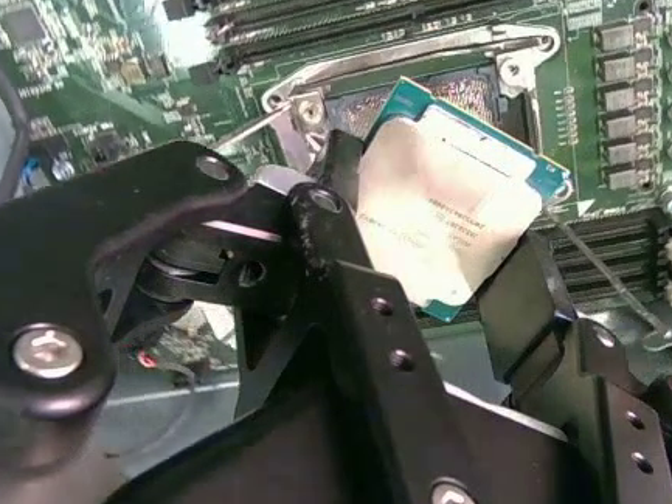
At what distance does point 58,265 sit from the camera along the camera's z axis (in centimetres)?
7.6

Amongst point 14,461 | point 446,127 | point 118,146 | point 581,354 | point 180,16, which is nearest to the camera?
point 14,461

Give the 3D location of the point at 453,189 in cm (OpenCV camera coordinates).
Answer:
(2.8, -1.5, 14.2)

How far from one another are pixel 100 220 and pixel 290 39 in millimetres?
136

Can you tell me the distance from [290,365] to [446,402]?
0.029 meters

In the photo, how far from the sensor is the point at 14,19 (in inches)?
8.38

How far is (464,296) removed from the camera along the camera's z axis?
6.29 inches

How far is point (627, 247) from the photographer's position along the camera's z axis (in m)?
0.235

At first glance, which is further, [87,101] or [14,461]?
[87,101]

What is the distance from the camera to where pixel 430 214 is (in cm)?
14.6

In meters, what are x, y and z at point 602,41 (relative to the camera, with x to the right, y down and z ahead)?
(0.086, -0.068, 0.190)

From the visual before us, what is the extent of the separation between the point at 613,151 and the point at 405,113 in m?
0.110

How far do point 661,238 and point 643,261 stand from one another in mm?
21

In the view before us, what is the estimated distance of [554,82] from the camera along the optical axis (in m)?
0.205

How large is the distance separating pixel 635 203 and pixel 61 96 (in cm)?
21.6

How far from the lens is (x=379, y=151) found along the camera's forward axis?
13.8 cm

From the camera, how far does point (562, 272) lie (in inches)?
9.64

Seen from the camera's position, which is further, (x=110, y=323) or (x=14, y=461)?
(x=110, y=323)

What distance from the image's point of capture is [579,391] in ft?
0.336

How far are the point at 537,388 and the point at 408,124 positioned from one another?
2.45 inches

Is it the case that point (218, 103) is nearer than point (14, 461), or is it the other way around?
point (14, 461)

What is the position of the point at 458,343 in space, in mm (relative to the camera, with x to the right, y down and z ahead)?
(54, 40, 268)

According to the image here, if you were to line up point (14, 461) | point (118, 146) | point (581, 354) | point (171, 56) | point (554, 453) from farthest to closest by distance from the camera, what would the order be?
point (118, 146), point (171, 56), point (581, 354), point (554, 453), point (14, 461)
